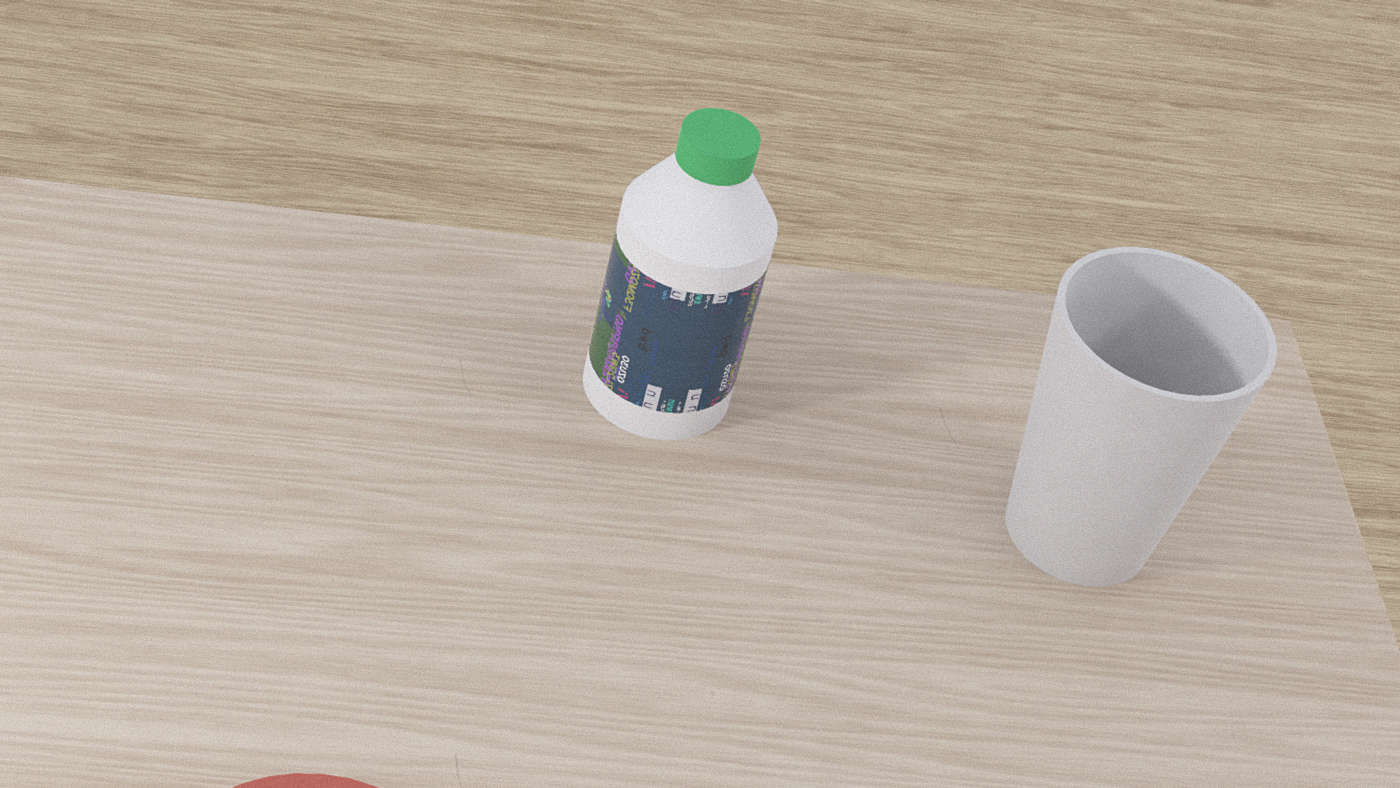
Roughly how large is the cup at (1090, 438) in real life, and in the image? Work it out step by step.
Physical span ~ 13.2 cm
Opposite edges: (1018, 549), (1205, 266)
Apparent span = sqrt((1205 - 1018)**2 + (549 - 266)**2) = 339 px
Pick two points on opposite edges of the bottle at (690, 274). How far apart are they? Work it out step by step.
Physical span ~ 5.9 cm
Opposite edges: (610, 255), (760, 291)
Apparent span = sqrt((760 - 610)**2 + (291 - 255)**2) = 154 px
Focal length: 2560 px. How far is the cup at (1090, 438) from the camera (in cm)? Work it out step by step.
Distance from the camera = focal length * physical span / apparent span = 2560 * 13.2 / 339 = 99.7 cm
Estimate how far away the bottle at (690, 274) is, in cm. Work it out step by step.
Distance from the camera = focal length * physical span / apparent span = 2560 * 5.9 / 154 = 98.1 cm
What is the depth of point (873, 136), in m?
2.767
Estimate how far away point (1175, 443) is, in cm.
93.4
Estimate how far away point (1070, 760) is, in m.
0.933
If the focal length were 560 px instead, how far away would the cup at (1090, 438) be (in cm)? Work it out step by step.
Distance from the camera = focal length * physical span / apparent span = 560 * 13.2 / 339 = 21.8 cm
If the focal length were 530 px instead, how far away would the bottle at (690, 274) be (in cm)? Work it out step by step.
Distance from the camera = focal length * physical span / apparent span = 530 * 5.9 / 154 = 20.3 cm
